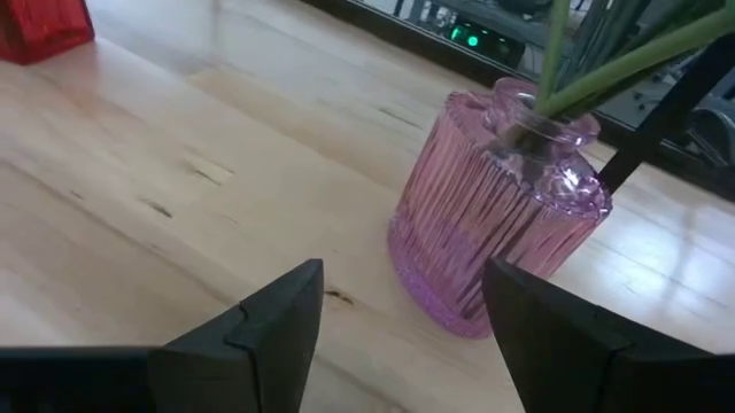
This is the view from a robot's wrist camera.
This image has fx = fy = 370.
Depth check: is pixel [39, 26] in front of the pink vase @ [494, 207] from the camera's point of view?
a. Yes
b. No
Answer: b
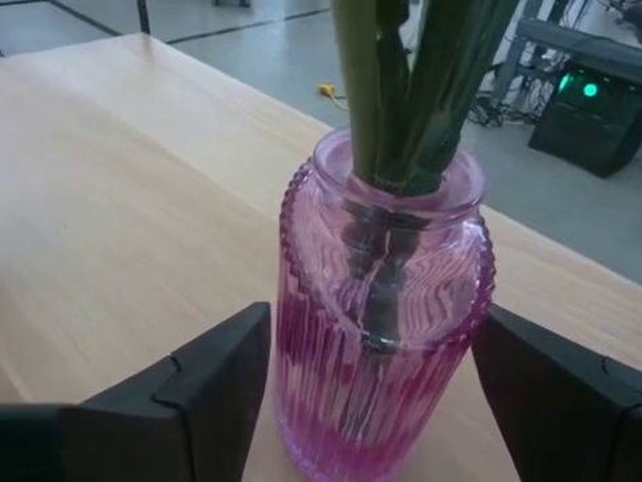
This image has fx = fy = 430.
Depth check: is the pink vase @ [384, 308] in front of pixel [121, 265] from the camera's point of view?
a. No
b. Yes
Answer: b
